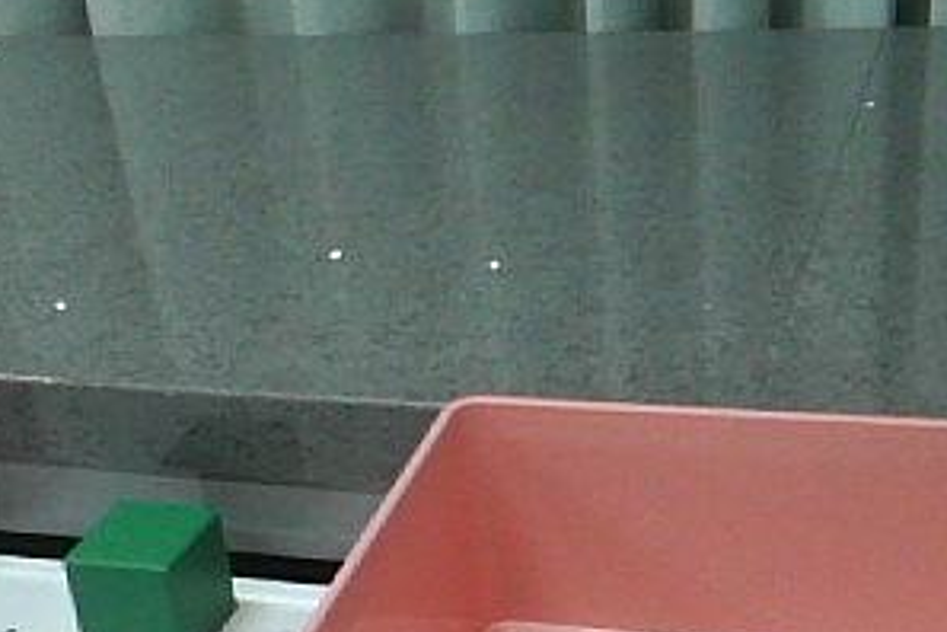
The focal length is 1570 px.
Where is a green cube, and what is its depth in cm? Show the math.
Position in the image: (154, 588)
Edges: (71, 584), (231, 584)
Size in pixels = 231 - 71 = 160 px
Physical size ~ 6.6 cm
Depth = focal length * physical size / size in pixels = 1570 * 6.6 / 160 = 64.8 cm
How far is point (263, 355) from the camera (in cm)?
69.1
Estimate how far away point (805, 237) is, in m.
0.767
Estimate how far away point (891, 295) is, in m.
0.693
